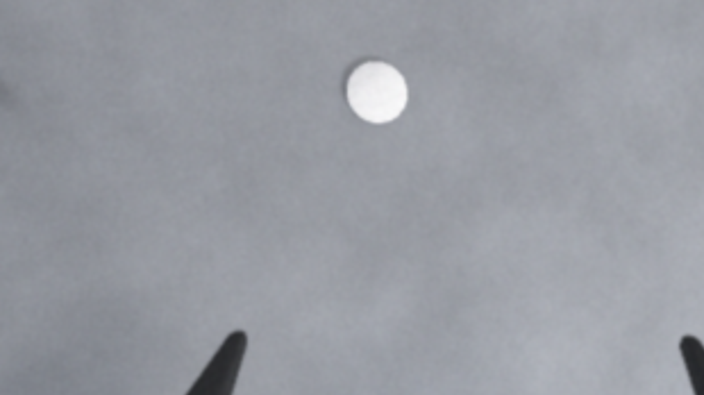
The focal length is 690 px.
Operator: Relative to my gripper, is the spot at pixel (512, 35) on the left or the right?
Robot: right
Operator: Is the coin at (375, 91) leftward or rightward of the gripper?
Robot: left
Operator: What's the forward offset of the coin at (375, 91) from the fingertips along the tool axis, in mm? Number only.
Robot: 93
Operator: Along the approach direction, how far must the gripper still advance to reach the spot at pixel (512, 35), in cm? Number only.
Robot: 12.2
